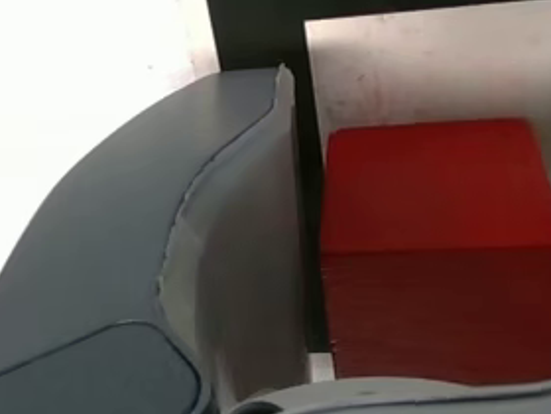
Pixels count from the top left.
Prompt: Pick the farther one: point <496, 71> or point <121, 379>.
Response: point <496, 71>

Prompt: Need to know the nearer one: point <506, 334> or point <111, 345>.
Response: point <111, 345>

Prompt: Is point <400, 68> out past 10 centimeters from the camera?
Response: yes

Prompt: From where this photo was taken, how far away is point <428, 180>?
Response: 14.1 centimeters

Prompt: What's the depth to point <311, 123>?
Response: 15.9 centimeters

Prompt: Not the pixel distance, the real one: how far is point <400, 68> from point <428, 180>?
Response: 2.4 centimeters

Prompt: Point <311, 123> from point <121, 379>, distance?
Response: 9.6 centimeters

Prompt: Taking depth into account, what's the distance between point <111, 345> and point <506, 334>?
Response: 7.9 centimeters

